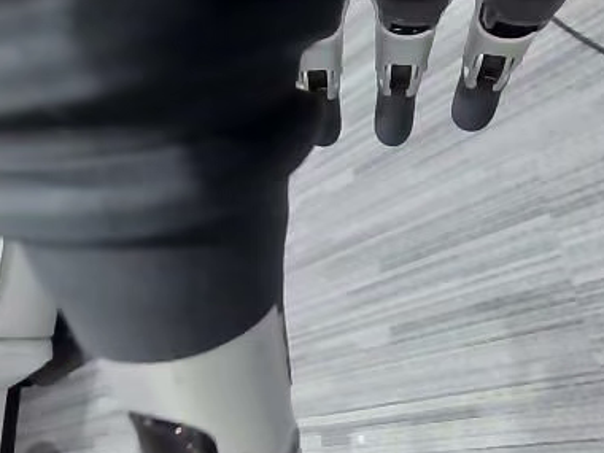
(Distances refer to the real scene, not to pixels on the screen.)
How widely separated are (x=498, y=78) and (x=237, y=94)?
12.4 centimetres

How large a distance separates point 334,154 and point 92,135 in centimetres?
91.2

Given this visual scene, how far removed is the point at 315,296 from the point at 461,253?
30.2 cm

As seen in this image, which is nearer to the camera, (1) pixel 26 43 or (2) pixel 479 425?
(1) pixel 26 43

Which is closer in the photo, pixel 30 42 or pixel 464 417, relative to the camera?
pixel 30 42

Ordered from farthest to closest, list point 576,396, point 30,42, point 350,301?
point 350,301
point 576,396
point 30,42

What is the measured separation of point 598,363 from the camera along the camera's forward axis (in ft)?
1.792

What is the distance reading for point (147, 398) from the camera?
59 millimetres

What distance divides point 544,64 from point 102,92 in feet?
2.505

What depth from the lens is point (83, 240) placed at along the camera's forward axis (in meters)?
0.051

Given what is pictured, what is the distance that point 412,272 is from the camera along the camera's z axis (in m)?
0.760

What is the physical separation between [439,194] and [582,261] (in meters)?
0.238

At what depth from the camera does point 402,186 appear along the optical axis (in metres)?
0.811

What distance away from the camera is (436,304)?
28.27 inches

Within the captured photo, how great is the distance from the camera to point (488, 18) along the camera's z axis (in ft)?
0.362

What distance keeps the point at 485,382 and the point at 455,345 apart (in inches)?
2.55

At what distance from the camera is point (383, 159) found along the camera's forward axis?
85.5 cm

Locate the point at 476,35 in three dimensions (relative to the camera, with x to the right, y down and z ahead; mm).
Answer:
(47, -52, 126)

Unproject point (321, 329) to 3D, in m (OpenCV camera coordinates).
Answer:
(0.037, 0.186, 0.871)

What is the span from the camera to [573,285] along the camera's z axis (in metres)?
0.584

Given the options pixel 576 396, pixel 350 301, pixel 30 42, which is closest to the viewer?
pixel 30 42

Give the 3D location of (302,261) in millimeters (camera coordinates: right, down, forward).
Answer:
(3, 67, 943)

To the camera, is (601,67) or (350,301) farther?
(350,301)
